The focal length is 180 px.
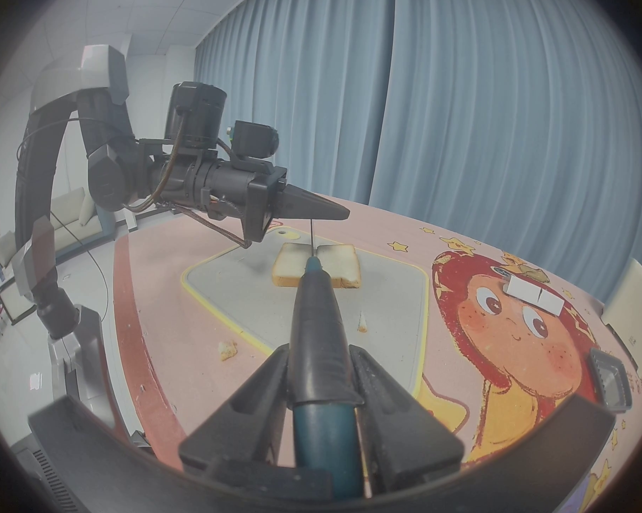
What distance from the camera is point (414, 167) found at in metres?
0.803

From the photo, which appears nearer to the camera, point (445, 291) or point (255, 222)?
point (255, 222)

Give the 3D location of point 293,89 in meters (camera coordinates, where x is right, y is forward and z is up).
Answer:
(-0.197, 1.011, 1.188)

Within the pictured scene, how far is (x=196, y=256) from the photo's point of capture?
0.735ft

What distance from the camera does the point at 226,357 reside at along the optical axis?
11.6 cm

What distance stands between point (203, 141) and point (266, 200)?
9.5 centimetres

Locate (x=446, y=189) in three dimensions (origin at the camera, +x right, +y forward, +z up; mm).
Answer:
(621, 768, 332)

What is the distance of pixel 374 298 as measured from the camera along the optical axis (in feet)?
0.596

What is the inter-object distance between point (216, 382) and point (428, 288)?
9.23 inches

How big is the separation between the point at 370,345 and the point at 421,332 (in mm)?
53

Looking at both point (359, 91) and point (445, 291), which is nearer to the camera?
point (445, 291)

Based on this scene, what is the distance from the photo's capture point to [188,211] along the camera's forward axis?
0.160 meters

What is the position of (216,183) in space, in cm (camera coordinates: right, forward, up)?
(-9.4, 14.5, 6.6)

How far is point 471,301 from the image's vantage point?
185 millimetres

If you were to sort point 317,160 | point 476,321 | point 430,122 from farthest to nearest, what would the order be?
1. point 317,160
2. point 430,122
3. point 476,321

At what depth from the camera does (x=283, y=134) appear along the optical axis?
1225 millimetres

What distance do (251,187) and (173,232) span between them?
0.275m

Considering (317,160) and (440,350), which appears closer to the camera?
(440,350)

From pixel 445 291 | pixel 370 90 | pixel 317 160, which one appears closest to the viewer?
pixel 445 291

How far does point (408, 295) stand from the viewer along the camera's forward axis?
0.190 meters

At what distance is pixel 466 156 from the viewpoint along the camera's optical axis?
2.056 feet

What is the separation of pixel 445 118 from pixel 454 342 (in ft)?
3.370

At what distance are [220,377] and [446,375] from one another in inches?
6.54
